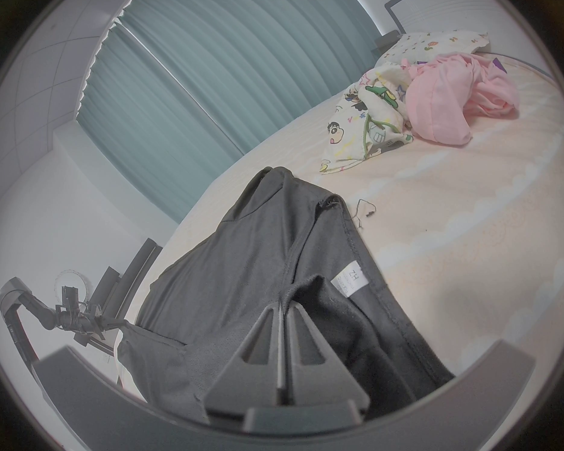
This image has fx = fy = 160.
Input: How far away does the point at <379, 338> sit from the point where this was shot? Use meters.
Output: 0.069m
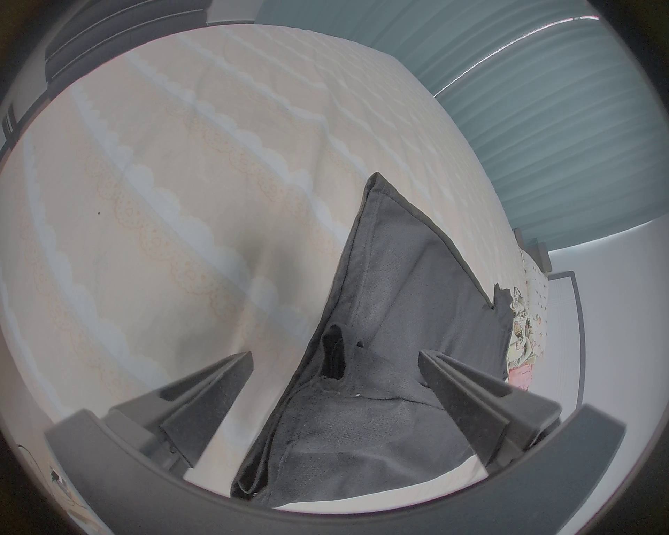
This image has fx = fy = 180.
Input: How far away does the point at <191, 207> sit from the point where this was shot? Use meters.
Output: 0.089m
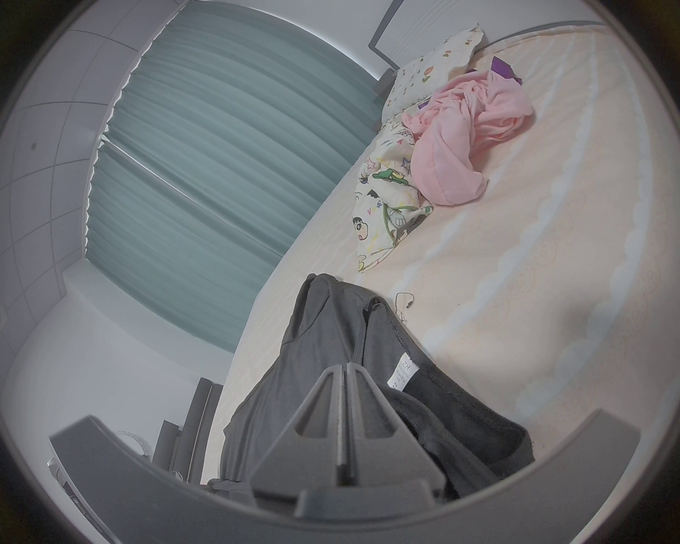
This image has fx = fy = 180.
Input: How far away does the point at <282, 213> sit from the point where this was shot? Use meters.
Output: 1.526m
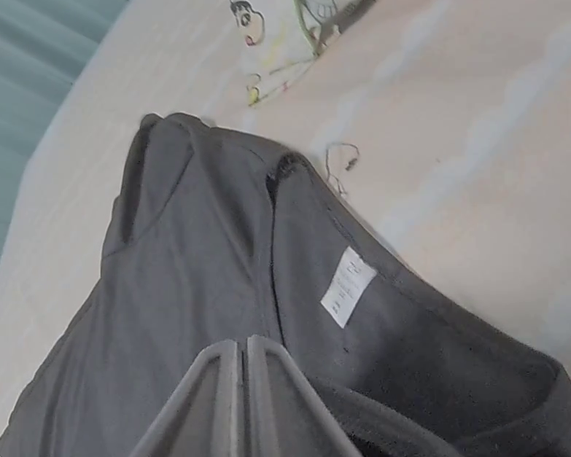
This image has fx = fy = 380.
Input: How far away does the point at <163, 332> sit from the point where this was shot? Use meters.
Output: 0.269m
